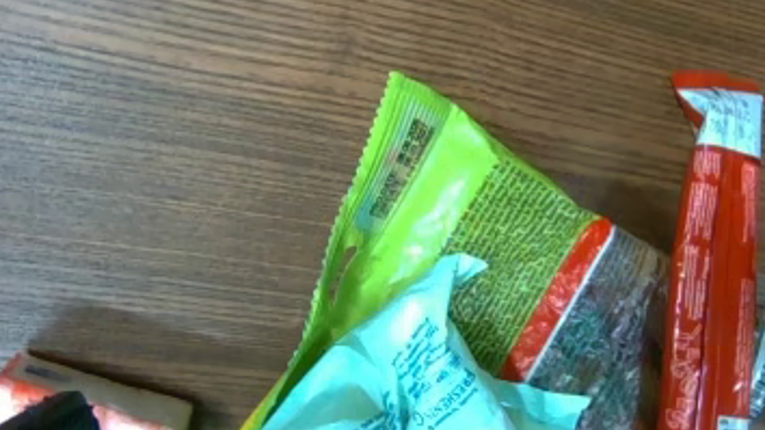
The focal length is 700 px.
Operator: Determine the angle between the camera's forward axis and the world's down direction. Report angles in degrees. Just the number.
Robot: 11
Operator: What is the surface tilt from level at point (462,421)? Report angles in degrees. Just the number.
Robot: 18
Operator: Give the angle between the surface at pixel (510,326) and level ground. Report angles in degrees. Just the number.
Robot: 10
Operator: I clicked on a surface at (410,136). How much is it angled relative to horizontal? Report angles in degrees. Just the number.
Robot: 24
